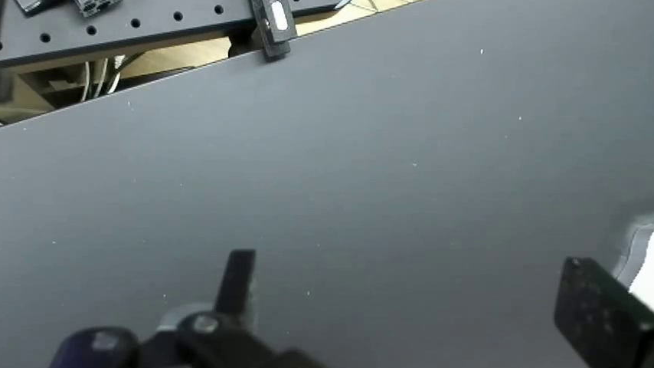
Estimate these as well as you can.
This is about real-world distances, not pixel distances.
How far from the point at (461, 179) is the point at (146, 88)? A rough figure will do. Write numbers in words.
Two hundred sixty-six millimetres.
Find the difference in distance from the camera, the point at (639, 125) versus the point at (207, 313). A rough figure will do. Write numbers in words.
Four hundred thirty-one millimetres.
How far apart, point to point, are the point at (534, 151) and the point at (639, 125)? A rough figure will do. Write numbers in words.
One hundred nineteen millimetres.
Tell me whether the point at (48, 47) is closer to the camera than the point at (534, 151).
Yes.
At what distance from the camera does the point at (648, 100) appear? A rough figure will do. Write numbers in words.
Five hundred fifty-one millimetres.
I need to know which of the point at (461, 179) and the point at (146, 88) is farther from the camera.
The point at (461, 179).
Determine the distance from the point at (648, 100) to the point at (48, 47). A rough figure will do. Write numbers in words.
Five hundred twenty-four millimetres.
